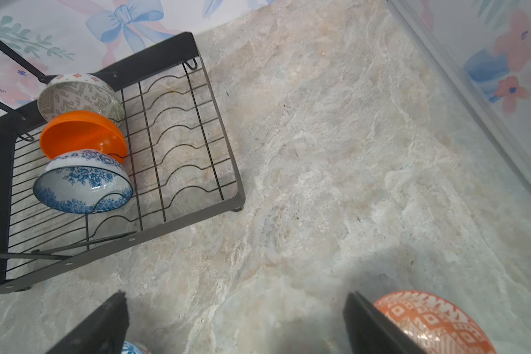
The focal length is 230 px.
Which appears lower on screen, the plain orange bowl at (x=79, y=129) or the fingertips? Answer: the fingertips
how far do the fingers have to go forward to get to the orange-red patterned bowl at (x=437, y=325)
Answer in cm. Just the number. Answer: 8.5
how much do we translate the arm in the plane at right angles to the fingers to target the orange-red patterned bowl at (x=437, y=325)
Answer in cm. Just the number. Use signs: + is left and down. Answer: (-21.3, +15.1)
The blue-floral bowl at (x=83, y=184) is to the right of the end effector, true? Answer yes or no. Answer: no
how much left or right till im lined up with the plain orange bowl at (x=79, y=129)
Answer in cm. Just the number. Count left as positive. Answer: +23.9
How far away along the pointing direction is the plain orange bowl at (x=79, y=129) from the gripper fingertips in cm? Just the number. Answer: 29.1
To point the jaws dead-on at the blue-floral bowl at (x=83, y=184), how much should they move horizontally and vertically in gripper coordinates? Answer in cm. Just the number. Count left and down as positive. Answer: (+23.7, +8.8)
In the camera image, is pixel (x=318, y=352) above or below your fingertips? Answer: below
